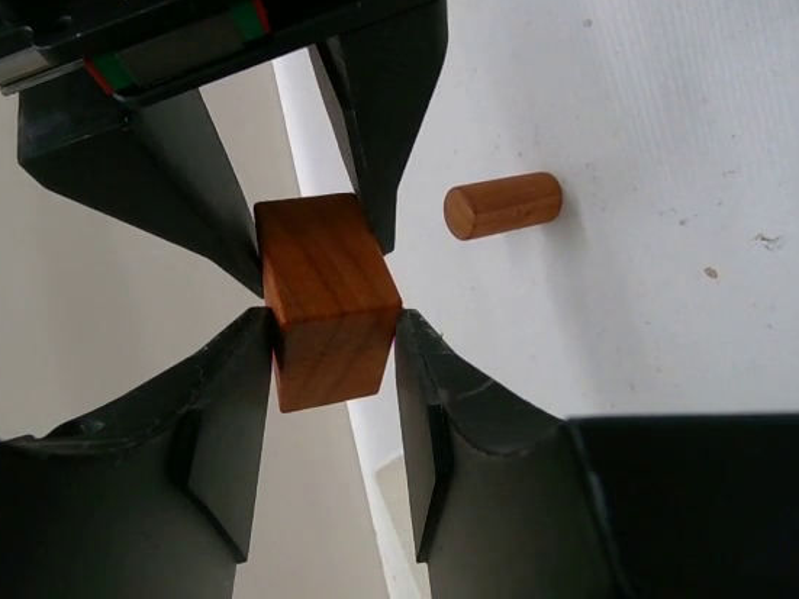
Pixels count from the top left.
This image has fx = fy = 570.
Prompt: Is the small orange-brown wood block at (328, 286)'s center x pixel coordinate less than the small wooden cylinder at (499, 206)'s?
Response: yes

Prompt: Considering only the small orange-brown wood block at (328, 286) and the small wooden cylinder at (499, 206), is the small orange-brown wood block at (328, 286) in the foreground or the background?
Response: the foreground

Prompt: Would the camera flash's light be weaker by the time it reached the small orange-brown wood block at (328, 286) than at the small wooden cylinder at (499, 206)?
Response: no

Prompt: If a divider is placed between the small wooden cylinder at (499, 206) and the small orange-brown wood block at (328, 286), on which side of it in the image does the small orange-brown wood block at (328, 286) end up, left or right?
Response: left

